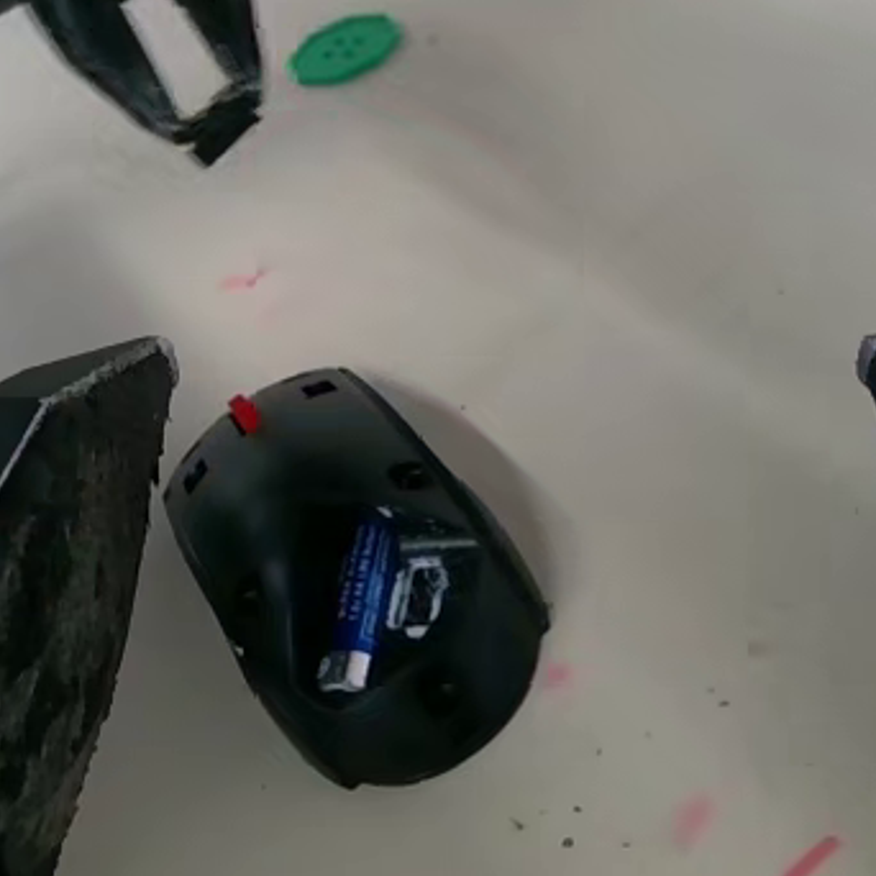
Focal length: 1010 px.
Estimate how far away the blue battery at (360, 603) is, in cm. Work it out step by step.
Real size ≈ 3.3 cm
Opposite edges: (341, 689), (380, 519)
Size in pixels = √((380 - 341)² + (689 - 519)²) = 174 px
Distance = focal length × real size / size in pixels = 1010 × 3.3 / 174 = 19.2 cm
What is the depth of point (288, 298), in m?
0.309
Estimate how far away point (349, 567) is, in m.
0.200
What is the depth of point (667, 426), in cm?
23.1
